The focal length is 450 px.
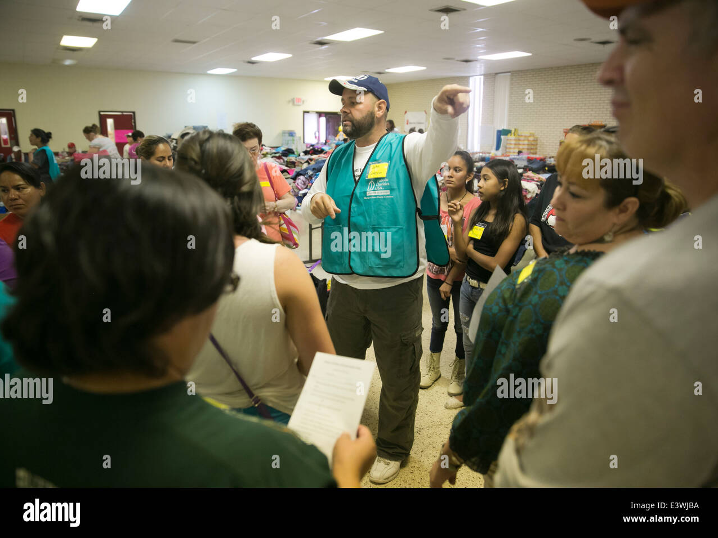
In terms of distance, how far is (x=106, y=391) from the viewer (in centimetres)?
56

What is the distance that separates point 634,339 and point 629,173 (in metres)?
0.81

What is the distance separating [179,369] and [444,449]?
35.2 inches

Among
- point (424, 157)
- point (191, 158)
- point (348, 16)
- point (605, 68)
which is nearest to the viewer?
point (605, 68)

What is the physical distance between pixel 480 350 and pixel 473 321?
0.43 feet

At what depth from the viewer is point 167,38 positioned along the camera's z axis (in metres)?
8.49

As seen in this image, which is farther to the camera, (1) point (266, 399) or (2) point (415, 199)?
(2) point (415, 199)

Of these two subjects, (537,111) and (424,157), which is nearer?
(424,157)

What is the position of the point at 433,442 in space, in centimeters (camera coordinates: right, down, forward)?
(43, 101, 261)

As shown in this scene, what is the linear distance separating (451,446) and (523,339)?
36cm

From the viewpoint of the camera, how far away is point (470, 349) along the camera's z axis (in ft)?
9.28

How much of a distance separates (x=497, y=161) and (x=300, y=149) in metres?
9.67

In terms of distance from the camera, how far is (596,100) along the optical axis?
11.3 metres

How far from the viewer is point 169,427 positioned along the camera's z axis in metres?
0.55

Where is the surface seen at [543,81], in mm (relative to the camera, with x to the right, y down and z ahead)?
(5086, -5186, 12377)

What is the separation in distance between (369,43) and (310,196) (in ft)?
24.8

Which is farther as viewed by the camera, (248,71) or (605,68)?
(248,71)

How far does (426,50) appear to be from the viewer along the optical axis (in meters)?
9.56

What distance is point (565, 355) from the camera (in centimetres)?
52

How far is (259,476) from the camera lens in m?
0.56

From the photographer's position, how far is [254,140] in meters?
3.46

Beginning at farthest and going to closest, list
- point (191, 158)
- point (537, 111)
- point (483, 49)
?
point (537, 111)
point (483, 49)
point (191, 158)

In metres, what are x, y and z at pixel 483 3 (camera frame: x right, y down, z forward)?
(1.66, -3.53, 5.97)
